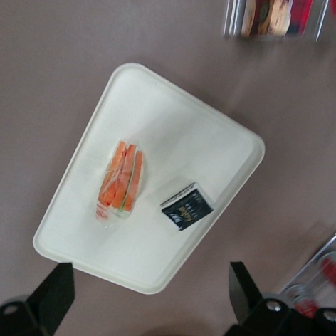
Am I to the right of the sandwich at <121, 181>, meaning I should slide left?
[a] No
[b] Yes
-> b
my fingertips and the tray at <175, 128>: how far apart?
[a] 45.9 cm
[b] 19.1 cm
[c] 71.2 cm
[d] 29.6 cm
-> d
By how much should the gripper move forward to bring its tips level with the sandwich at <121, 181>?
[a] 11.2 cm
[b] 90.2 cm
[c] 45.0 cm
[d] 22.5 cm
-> d
